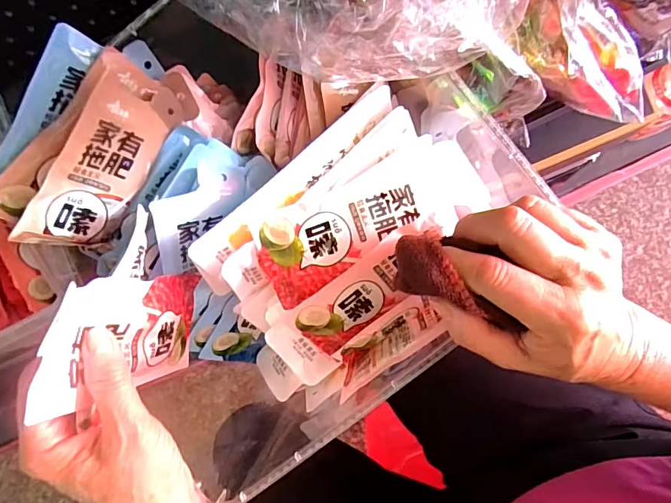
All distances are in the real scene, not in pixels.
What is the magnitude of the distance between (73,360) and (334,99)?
0.250 m

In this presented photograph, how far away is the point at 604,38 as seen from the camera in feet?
1.096

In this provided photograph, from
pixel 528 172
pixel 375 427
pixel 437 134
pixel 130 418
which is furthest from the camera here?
pixel 375 427

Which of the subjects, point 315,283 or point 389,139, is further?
point 389,139

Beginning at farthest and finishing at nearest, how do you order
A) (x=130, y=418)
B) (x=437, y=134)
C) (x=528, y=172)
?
(x=437, y=134)
(x=528, y=172)
(x=130, y=418)

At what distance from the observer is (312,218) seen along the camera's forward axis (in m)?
0.312

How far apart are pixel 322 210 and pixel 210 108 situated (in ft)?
0.453

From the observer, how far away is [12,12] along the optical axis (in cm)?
45.8

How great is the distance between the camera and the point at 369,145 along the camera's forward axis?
348 mm

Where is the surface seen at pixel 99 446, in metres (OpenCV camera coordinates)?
(-0.124, 0.103, 0.241)

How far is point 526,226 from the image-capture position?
0.207m

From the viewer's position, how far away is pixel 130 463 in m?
0.237

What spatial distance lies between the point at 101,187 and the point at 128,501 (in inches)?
8.03

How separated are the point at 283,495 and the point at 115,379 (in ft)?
1.088

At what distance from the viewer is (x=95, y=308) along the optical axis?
25.0 centimetres

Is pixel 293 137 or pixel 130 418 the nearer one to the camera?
pixel 130 418

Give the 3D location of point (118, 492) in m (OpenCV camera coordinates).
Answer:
(-0.112, 0.125, 0.237)

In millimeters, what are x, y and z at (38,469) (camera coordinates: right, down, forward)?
(-151, 112, 236)

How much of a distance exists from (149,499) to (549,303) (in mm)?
229

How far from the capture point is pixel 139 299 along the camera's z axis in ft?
0.927

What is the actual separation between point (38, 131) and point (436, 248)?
0.277 meters

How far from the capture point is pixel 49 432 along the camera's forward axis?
0.793 feet
